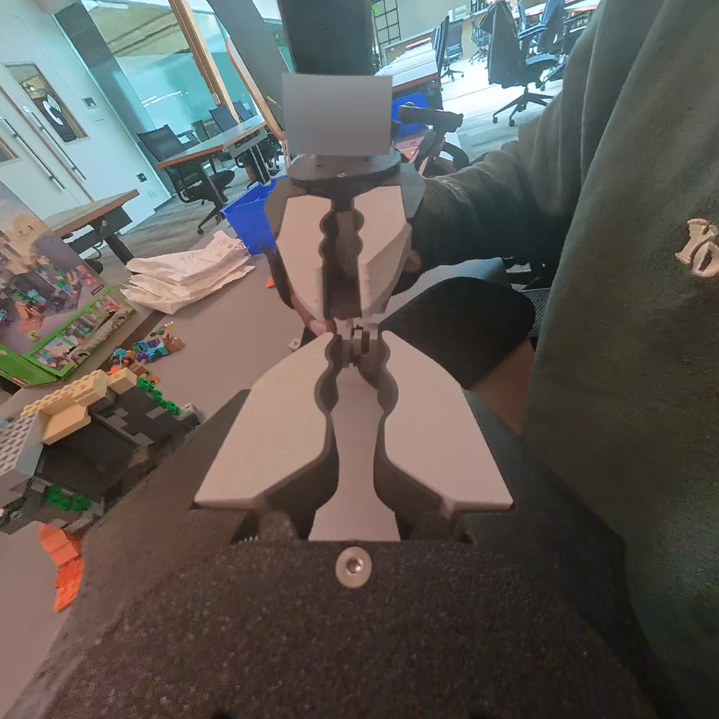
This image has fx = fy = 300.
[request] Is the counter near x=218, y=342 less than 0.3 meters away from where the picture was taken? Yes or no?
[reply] No
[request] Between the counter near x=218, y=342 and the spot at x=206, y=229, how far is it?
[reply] About 3.788 meters
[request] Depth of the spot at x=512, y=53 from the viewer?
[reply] About 2.826 meters
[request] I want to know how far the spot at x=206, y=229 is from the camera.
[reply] About 3.537 meters
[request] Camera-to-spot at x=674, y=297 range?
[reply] About 0.131 meters
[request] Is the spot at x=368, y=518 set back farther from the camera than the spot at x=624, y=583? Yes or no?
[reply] Yes
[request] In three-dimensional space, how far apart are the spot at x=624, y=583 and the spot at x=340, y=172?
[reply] About 0.247 meters
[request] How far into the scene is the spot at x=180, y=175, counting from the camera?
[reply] About 3.027 meters
